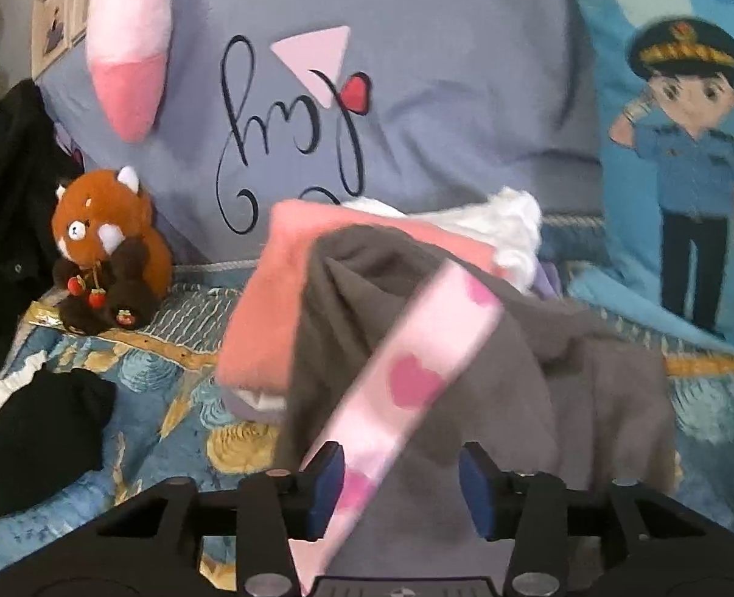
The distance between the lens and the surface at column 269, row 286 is 27.4 centimeters.
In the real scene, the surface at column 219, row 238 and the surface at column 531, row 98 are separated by 44.5 centimeters, point to point.
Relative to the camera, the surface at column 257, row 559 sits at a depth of 5.9 centimeters.
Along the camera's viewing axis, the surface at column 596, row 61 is 32.1 centimeters out.
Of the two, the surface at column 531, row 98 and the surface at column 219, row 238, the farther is the surface at column 219, row 238.
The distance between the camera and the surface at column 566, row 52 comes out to 35.7 centimeters.
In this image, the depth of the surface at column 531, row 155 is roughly 41.5 centimeters.
